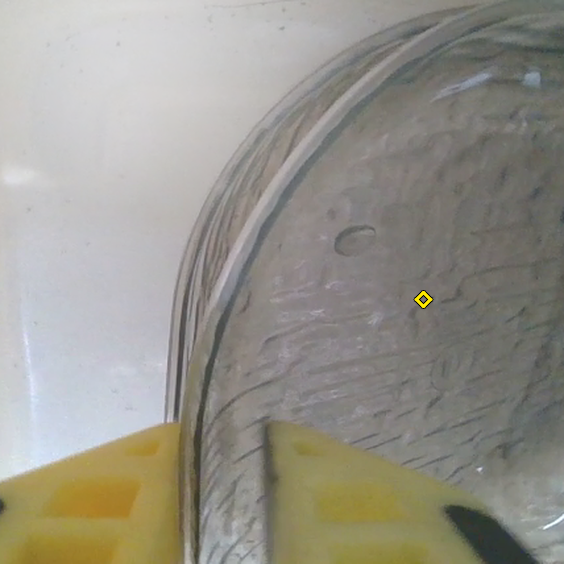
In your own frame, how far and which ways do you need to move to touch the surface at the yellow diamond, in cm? right 5.0, up 0.6 and forward 4.5
